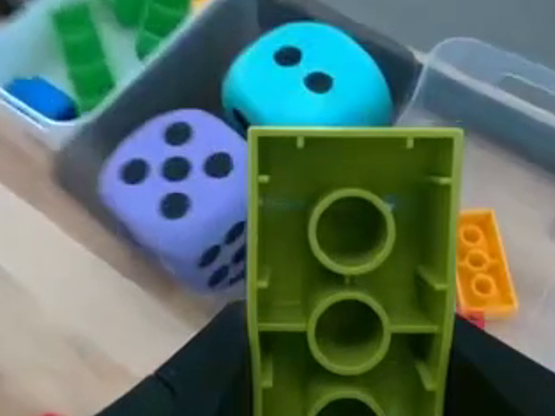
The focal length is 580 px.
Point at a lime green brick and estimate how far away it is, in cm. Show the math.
Location: (354, 186)
Endpoints: (248, 326), (451, 326)
Size in the image = 451 - 248 = 203 px
Physical size: about 3.2 cm
Depth = focal length * physical size / size in the image = 580 * 3.2 / 203 = 9.1 cm
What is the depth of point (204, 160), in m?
0.314
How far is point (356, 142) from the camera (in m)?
0.092
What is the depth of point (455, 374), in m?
0.085
